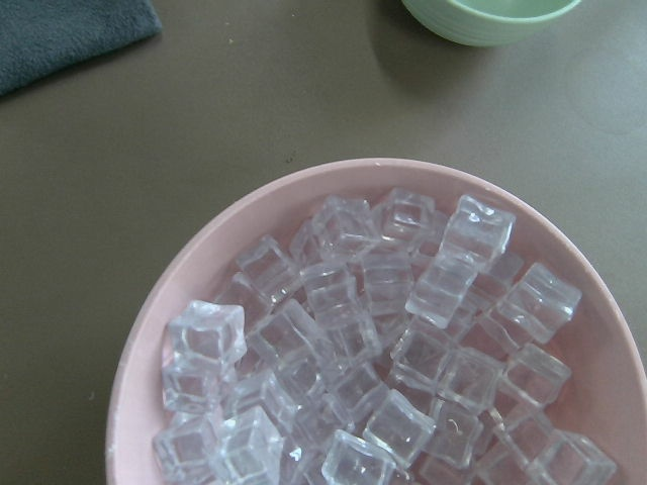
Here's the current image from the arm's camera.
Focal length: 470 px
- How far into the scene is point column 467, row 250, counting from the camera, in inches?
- 7.9 inches
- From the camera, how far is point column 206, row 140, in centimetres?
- 28.4 centimetres
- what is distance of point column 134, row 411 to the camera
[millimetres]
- 169 millimetres
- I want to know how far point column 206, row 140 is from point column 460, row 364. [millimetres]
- 191 millimetres
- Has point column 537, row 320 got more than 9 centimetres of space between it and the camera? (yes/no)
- yes
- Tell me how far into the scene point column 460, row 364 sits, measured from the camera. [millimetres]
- 212 millimetres
